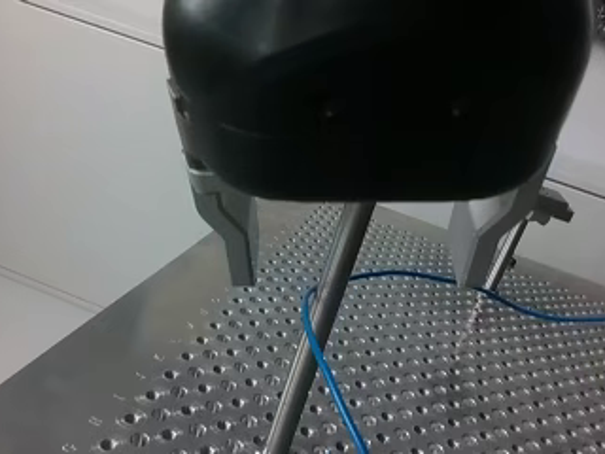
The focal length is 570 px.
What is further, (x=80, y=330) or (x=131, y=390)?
(x=80, y=330)

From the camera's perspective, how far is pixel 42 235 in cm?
144.8

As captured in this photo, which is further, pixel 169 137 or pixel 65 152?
pixel 65 152

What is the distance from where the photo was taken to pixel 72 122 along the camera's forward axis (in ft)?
4.375

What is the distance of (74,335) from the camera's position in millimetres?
322

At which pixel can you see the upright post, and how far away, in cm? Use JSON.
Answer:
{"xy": [314, 328], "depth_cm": 24.0}

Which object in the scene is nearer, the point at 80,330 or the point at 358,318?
the point at 80,330

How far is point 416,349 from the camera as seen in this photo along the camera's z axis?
416 mm

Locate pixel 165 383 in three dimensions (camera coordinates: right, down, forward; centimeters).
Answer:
(-7.3, 8.3, 30.6)

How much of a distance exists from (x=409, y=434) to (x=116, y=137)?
1.145 m

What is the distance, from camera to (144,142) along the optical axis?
129.8 cm

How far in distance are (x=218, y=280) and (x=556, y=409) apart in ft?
0.838

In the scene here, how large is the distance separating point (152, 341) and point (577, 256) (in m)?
0.984

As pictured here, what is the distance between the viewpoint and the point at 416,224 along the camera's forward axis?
685 millimetres

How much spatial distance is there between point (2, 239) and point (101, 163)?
0.374 m

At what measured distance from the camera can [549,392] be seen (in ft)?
1.347

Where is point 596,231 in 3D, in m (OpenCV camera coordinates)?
(0.556, 0.009, 1.080)

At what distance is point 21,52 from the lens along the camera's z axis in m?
1.317
